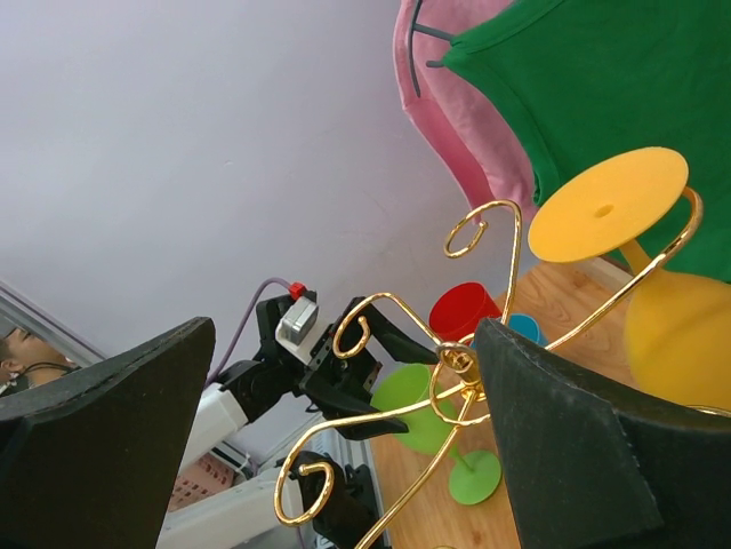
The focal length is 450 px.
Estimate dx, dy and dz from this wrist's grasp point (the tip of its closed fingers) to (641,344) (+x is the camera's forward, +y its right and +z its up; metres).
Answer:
(0.085, 0.155, -0.019)

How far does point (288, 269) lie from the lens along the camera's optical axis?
80.3 centimetres

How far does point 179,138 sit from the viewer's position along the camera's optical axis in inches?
27.49

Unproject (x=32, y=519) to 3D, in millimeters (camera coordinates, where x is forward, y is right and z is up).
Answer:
(70, -53, -40)

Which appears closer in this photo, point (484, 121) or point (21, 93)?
point (484, 121)

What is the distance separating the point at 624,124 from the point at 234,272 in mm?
623

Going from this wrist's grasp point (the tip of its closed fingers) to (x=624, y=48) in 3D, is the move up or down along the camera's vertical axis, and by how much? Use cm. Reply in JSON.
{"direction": "up", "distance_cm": 22.0}

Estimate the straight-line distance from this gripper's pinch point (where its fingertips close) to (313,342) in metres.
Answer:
0.37

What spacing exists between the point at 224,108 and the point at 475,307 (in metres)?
0.48

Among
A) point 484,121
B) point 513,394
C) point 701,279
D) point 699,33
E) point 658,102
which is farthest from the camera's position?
point 484,121

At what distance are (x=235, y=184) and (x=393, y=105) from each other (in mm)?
288

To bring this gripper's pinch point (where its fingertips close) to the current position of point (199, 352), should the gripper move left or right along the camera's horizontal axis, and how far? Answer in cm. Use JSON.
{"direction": "left", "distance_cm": 4.5}

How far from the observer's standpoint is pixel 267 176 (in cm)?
73.6

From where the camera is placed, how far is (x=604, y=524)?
7.4 centimetres

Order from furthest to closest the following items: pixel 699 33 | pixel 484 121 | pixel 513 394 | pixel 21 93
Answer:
pixel 21 93
pixel 484 121
pixel 699 33
pixel 513 394

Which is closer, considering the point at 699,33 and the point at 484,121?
the point at 699,33

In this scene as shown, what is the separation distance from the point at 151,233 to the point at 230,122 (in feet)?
0.76

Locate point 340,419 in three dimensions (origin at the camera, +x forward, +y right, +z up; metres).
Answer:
(0.481, -0.023, -0.160)

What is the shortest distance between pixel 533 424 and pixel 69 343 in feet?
2.91

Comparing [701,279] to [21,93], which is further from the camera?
[21,93]

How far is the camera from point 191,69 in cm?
66.1

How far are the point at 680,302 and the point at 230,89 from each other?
653mm

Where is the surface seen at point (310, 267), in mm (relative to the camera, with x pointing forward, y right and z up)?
(805, -94, 8)

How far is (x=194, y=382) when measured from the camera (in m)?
0.14

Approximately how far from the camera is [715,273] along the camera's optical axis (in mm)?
481

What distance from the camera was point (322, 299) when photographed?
831mm

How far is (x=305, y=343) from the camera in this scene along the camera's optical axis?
506 mm
